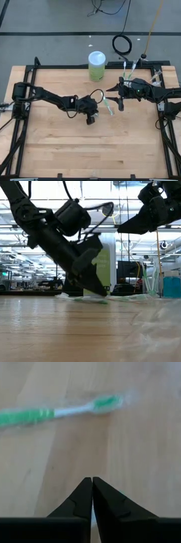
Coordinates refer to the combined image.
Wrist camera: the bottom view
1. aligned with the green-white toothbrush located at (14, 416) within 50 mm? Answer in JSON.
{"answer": false}
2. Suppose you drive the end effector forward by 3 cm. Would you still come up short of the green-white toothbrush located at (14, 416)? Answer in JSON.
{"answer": true}
